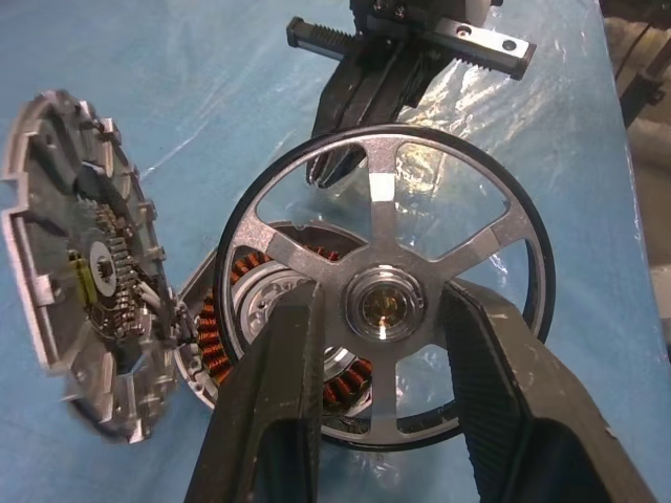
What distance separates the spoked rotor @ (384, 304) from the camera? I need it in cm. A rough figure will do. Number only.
9
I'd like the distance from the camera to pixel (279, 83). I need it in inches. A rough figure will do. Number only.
13
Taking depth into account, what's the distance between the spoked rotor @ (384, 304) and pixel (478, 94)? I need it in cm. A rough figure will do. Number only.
30
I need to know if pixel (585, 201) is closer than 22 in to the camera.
Yes.
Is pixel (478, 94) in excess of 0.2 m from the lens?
Yes.
